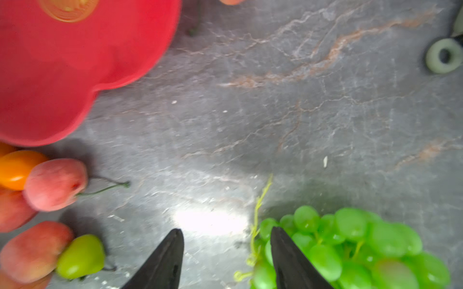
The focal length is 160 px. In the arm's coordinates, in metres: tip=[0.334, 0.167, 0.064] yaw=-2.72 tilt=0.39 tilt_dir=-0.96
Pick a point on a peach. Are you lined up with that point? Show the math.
Peach: at (57, 180)
Going straight down, the gripper lands at: (232, 196)
Gap right in the image ≈ -0.138 m
Gap up in the image ≈ 0.020 m
Image right, in the arm's axes = (cos(yaw), sin(yaw)) = (cos(-2.72), sin(-2.72)) = (-0.912, -0.409)
Image up, in the arm's axes = (-sin(yaw), cos(yaw)) = (0.409, -0.912)
Move = gap right × image right + gap up × image up = -0.138 × (-0.912, -0.409) + 0.020 × (0.409, -0.912) = (0.134, 0.038) m
Goal = tip + move = (0.334, 0.167) + (0.134, 0.038) = (0.468, 0.205) m
Length of the move = √(0.134² + 0.038²) = 0.139 m
Lined up (within 0.02 m)? 0.139 ≥ 0.02, so no
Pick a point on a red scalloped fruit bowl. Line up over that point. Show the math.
Red scalloped fruit bowl: at (78, 47)
Going straight down, the gripper lands at: (232, 196)
Gap right in the image ≈ -0.141 m
Gap up in the image ≈ 0.127 m
Image right, in the arm's axes = (cos(yaw), sin(yaw)) = (cos(-2.72), sin(-2.72)) = (-0.912, -0.409)
Image up, in the arm's axes = (-sin(yaw), cos(yaw)) = (0.409, -0.912)
Move = gap right × image right + gap up × image up = -0.141 × (-0.912, -0.409) + 0.127 × (0.409, -0.912) = (0.181, -0.058) m
Goal = tip + move = (0.334, 0.167) + (0.181, -0.058) = (0.515, 0.109) m
Length of the move = √(0.181² + (-0.058)²) = 0.190 m
Already lined up (within 0.02 m)? 0.190 ≥ 0.02, so no
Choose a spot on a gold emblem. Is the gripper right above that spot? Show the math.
Gold emblem: at (63, 10)
Going straight down, the gripper lands at: (232, 196)
Gap right in the image ≈ -0.152 m
Gap up in the image ≈ 0.156 m
Image right, in the arm's axes = (cos(yaw), sin(yaw)) = (cos(-2.72), sin(-2.72)) = (-0.912, -0.409)
Image up, in the arm's axes = (-sin(yaw), cos(yaw)) = (0.409, -0.912)
Move = gap right × image right + gap up × image up = -0.152 × (-0.912, -0.409) + 0.156 × (0.409, -0.912) = (0.202, -0.080) m
Goal = tip + move = (0.334, 0.167) + (0.202, -0.080) = (0.536, 0.087) m
Length of the move = √(0.202² + (-0.080)²) = 0.217 m
Lined up (within 0.02 m)? 0.217 ≥ 0.02, so no
